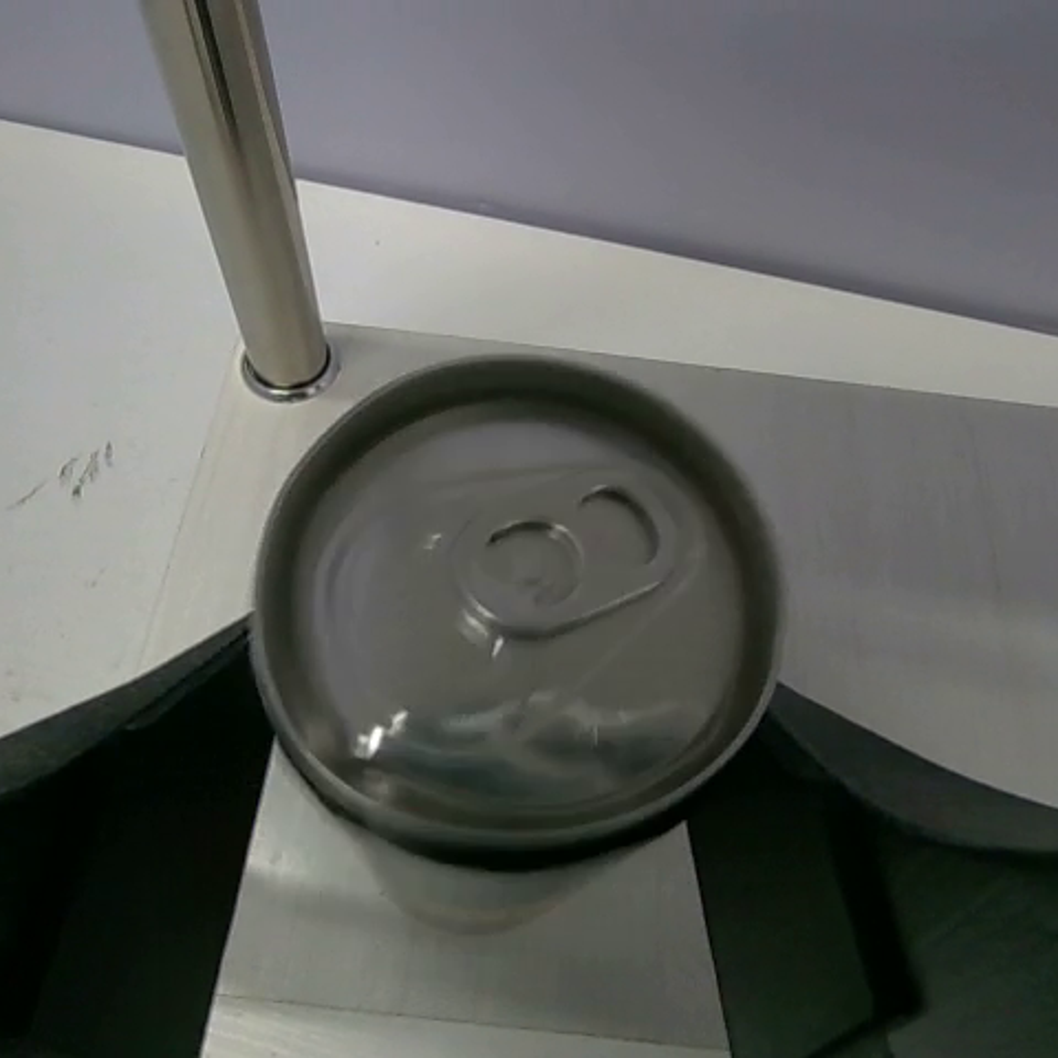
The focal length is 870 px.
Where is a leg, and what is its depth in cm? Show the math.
Location: (247, 199)
Endpoints: (201, 203), (292, 177)
Span in pixels = √((292 − 201)² + (203 − 177)²) = 95 px
True span ≈ 2.3 cm
Distance = focal length × true span ÷ span in pixels = 870 × 2.3 ÷ 95 = 21.1 cm
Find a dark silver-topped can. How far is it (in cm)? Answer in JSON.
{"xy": [516, 596], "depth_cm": 9.3}
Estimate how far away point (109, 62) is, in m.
0.379
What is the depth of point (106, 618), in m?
0.302
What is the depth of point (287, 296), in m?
0.240
